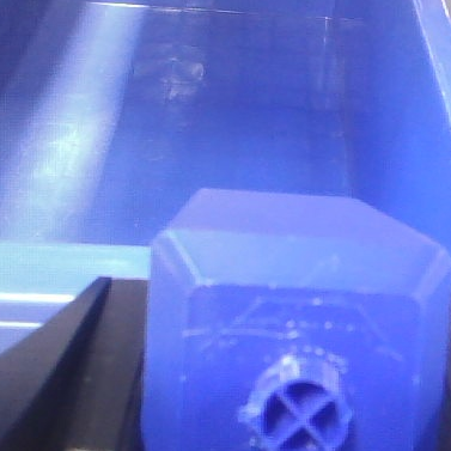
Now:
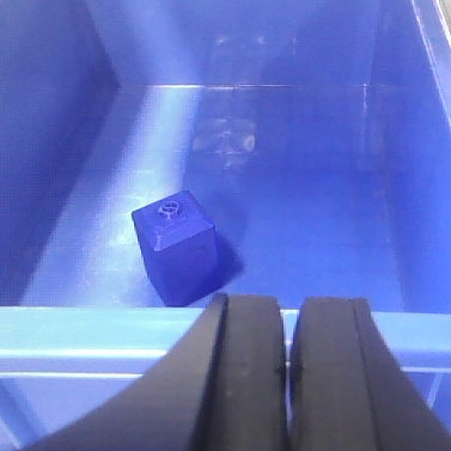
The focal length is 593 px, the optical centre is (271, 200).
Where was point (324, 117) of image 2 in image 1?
[281, 50]
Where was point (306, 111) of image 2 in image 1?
[262, 42]
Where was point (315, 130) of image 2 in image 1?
[270, 64]
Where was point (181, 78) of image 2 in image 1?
out of view
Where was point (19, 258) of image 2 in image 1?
out of view
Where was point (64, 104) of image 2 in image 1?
out of view
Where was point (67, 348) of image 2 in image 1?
out of view
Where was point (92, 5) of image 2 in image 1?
out of view
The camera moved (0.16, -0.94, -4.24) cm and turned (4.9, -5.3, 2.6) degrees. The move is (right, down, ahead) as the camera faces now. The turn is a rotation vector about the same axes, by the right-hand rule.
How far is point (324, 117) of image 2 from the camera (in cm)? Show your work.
Match in image 1: (281, 50)
Lens distortion: small
Corrected for the turn = (281, 50) rotated by (-4.9, 5.3, -2.6) degrees = (330, 101)
Shift in y = 101 − 117 = -16 px
Pixels from centre = 101 − 200 = -99 px
Depth = (focal length × move down − pixels from centre × move ahead) ÷ shift = (593 × (-0.94) − (-99) × (-4.24)) ÷ (-16) = (-557.42 − 419.76) ÷ (-16) = -977.18 ÷ (-16) = 61.1 cm
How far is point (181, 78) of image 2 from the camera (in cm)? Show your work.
Match in image 1: out of view, so can't triangulate
Estimated depth ≈ 66.3 cm
